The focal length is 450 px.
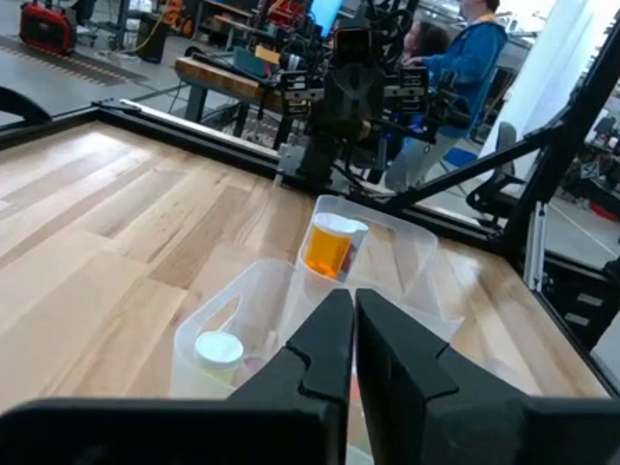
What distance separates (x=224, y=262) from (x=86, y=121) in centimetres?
40.7

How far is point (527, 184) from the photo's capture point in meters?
0.739

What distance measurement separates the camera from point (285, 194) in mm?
716

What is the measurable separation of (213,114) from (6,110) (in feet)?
5.157

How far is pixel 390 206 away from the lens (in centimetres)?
75.8

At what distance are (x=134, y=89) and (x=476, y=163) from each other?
4.441m

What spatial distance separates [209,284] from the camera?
1.405 ft

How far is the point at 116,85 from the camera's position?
4366mm

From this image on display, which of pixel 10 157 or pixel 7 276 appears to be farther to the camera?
pixel 10 157

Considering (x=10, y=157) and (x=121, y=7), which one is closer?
(x=10, y=157)

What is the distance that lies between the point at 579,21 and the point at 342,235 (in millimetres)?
4379

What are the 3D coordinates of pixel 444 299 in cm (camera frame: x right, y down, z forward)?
(16.9, 8.4, 55.7)

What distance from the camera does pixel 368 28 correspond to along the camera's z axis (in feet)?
1.911

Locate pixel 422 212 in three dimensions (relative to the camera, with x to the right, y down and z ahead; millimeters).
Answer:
(200, -35, 790)

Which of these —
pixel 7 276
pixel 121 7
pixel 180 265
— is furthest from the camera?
pixel 121 7

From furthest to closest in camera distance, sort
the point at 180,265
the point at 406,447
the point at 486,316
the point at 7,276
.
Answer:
the point at 486,316 > the point at 180,265 > the point at 7,276 > the point at 406,447

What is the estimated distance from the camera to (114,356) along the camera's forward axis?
317 mm

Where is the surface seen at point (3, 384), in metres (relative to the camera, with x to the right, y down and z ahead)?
(-0.185, 0.092, 0.271)

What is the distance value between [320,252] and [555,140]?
1.581 feet

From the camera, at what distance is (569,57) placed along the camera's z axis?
3.799 metres

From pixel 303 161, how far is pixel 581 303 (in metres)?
0.558

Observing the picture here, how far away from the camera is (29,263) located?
1.220 ft

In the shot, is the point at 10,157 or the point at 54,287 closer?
the point at 54,287
